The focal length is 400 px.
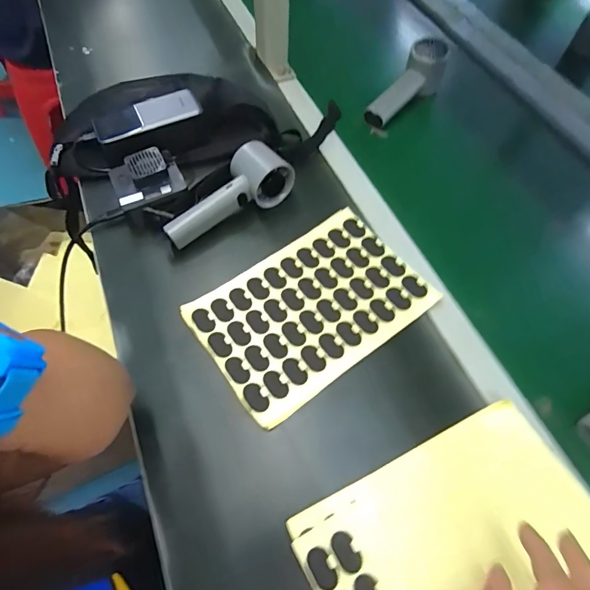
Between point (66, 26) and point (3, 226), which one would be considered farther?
point (66, 26)

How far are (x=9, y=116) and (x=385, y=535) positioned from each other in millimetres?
2218

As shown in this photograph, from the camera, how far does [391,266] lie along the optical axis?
0.430 m

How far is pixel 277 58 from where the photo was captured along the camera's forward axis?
0.599 meters

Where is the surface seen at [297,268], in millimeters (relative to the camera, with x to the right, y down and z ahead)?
(3, -29, 437)

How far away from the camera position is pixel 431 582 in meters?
0.300

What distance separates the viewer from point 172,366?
385mm

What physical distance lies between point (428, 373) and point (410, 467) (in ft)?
0.288

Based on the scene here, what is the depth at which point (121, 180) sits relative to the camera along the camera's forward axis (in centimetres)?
46.9

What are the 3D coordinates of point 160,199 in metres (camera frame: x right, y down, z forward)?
(-0.153, -0.109, 0.453)

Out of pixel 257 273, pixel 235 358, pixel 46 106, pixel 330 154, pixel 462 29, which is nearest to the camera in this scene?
pixel 235 358

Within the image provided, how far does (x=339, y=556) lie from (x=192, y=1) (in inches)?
44.58

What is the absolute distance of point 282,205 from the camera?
0.488 metres

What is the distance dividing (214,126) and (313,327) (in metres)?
0.300

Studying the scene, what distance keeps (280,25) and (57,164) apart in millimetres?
367

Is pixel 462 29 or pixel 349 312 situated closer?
pixel 349 312

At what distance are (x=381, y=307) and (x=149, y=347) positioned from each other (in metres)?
0.239

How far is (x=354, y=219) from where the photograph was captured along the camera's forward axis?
1.511 feet

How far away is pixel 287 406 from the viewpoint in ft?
1.193

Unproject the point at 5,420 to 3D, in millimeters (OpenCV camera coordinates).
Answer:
(-106, 46, 145)

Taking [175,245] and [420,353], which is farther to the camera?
[175,245]

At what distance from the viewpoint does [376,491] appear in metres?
0.330

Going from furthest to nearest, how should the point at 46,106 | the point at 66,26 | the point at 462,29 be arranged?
the point at 46,106 > the point at 66,26 > the point at 462,29
